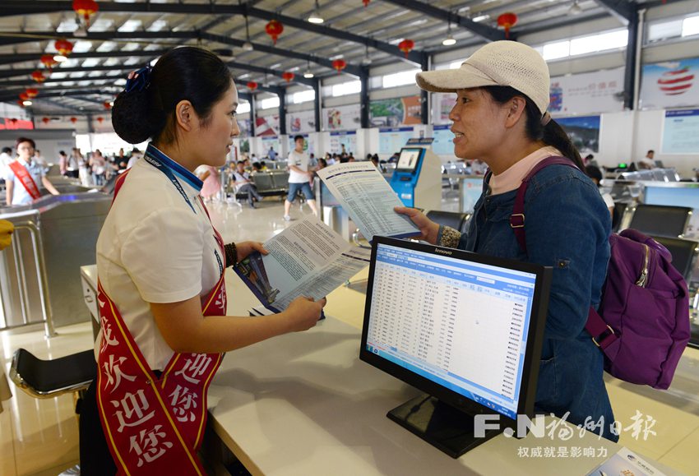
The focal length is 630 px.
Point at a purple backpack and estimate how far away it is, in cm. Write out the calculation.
Pixel: (631, 302)
Edge pixels: (544, 160), (673, 374)
Span in the image = sqrt((673 - 544)^2 + (374 - 160)^2) = 250 px
Physical span ≈ 44.5 cm
Depth = focal length * physical span / span in the image = 630 * 44.5 / 250 = 112.1 cm
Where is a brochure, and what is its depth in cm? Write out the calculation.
Pixel: (300, 265)
Edge pixels: (246, 283), (369, 250)
Span in the image = sqrt((369 - 246)^2 + (283 - 250)^2) = 127 px
Physical span ≈ 26.7 cm
Depth = focal length * physical span / span in the image = 630 * 26.7 / 127 = 132.4 cm
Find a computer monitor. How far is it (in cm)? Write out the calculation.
Pixel: (455, 337)
Edge pixels: (414, 242), (497, 432)
Span in the image = sqrt((497 - 414)^2 + (432 - 242)^2) = 207 px
Physical span ≈ 32.7 cm
Depth = focal length * physical span / span in the image = 630 * 32.7 / 207 = 99.5 cm
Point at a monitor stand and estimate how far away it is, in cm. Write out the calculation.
Pixel: (439, 424)
Edge pixels: (395, 407), (484, 441)
Span in the image = sqrt((484 - 395)^2 + (441 - 407)^2) = 95 px
Physical span ≈ 15.8 cm
Depth = focal length * physical span / span in the image = 630 * 15.8 / 95 = 104.8 cm
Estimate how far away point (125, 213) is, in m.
1.022
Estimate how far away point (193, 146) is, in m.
1.136
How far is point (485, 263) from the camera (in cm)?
94.1
